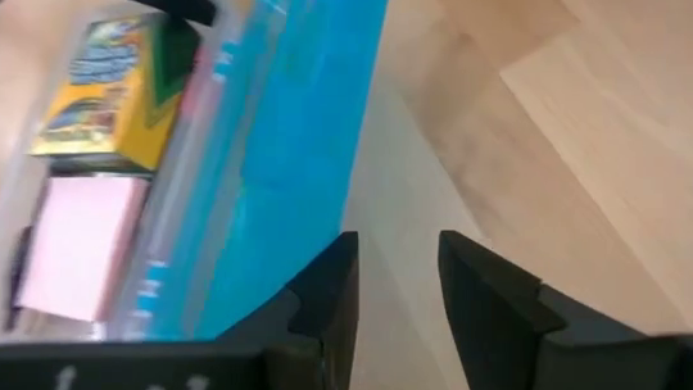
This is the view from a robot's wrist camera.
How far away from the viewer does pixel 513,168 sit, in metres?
about 0.188 metres
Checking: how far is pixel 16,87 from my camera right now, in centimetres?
about 35.0 centimetres
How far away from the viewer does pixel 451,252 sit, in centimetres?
about 9.8 centimetres
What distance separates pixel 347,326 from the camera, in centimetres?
about 7.6 centimetres
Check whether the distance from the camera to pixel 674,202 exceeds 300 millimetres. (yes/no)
no
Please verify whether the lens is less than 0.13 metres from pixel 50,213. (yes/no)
no
